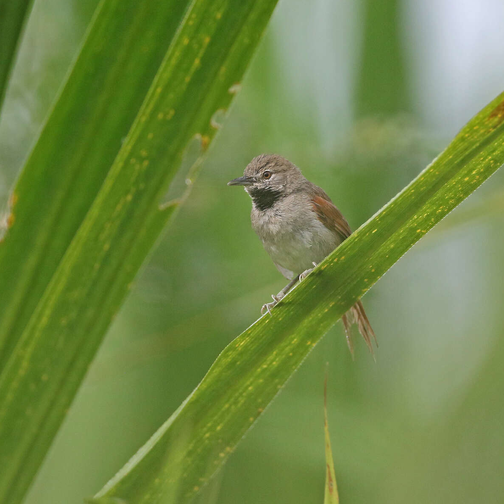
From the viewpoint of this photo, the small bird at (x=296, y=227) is 0.50 meters away.
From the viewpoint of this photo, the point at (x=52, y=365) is 0.33 meters away.
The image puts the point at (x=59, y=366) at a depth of 0.33 meters.
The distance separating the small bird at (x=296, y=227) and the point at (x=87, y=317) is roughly 0.19 meters.
